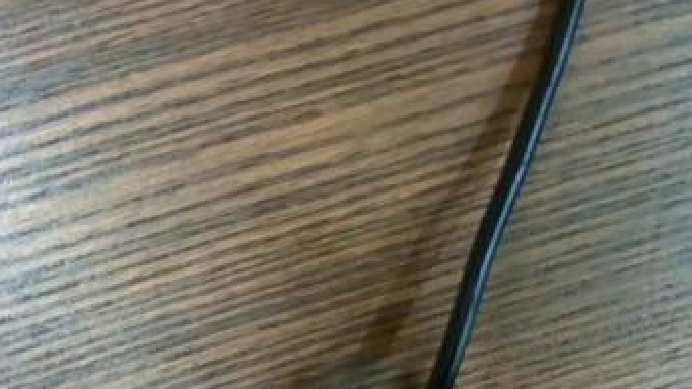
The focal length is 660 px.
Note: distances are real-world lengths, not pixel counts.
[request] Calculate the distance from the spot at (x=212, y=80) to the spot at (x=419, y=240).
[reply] 3.8 cm
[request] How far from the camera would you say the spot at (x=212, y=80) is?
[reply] 9.4 cm
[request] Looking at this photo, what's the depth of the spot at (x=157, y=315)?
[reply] 10.0 cm
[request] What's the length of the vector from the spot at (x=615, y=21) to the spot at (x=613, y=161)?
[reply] 2.1 cm
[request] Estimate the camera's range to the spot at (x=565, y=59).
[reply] 9.3 cm
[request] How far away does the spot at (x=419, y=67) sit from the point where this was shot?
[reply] 9.4 cm
